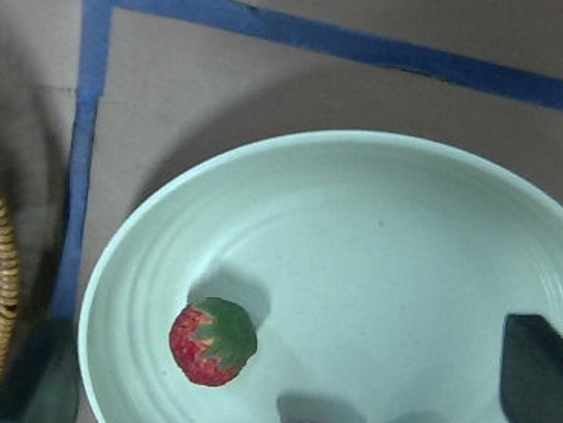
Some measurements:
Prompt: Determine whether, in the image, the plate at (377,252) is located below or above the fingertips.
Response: Above.

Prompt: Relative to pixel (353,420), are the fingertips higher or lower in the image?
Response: Higher.

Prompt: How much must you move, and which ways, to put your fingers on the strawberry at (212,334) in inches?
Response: Left by 0.8 inches, down by 1.6 inches, forward by 3.3 inches.

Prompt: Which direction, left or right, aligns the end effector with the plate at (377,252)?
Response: Right.

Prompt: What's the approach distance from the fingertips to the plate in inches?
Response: 3.5 inches.

